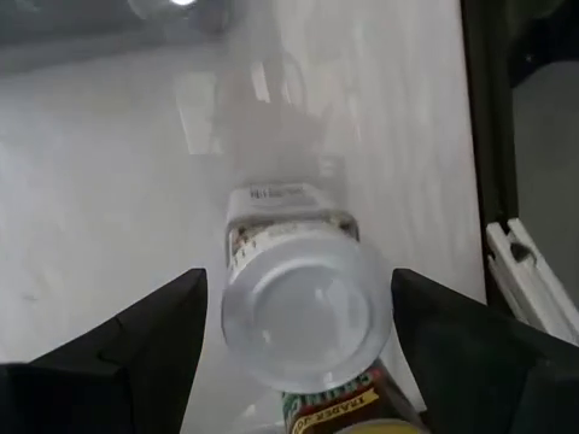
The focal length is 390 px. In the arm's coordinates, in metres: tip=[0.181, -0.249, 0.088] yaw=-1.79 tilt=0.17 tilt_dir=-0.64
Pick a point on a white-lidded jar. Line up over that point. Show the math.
White-lidded jar: at (304, 306)
Spot straight below the gripper: (304, 288)
Error right in the picture: about -0.002 m
Error up in the picture: about -0.002 m
Picture right, in the arm's axes = (cos(yaw), sin(yaw)) = (cos(-1.79), sin(-1.79)) = (-0.217, -0.976)
Picture up, in the arm's axes = (-sin(yaw), cos(yaw)) = (0.976, -0.217)
Move = error right * picture right + error up * picture up = -0.002 * (-0.217, -0.976) + (-0.002) * (0.976, -0.217) = (-0.002, 0.002) m
Goal = tip + move = (0.181, -0.249) + (-0.002, 0.002) = (0.179, -0.247) m
Length of the move = sqrt((-0.002)^2 + 0.002^2) = 0.003 m
Lined up to begin with (within 0.02 m)? 0.003 < 0.02, so yes
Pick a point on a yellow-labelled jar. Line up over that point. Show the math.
Yellow-labelled jar: at (344, 409)
Spot straight below the gripper: (304, 288)
Error right in the picture: about 0.016 m
Error up in the picture: about -0.048 m
Picture right, in the arm's axes = (cos(yaw), sin(yaw)) = (cos(-1.79), sin(-1.79)) = (-0.217, -0.976)
Picture up, in the arm's axes = (-sin(yaw), cos(yaw)) = (0.976, -0.217)
Move = error right * picture right + error up * picture up = 0.016 * (-0.217, -0.976) + (-0.048) * (0.976, -0.217) = (-0.050, -0.005) m
Goal = tip + move = (0.181, -0.249) + (-0.050, -0.005) = (0.131, -0.254) m
Length of the move = sqrt((-0.050)^2 + (-0.005)^2) = 0.050 m
Lined up to begin with (within 0.02 m)? 0.050 >= 0.02, so no
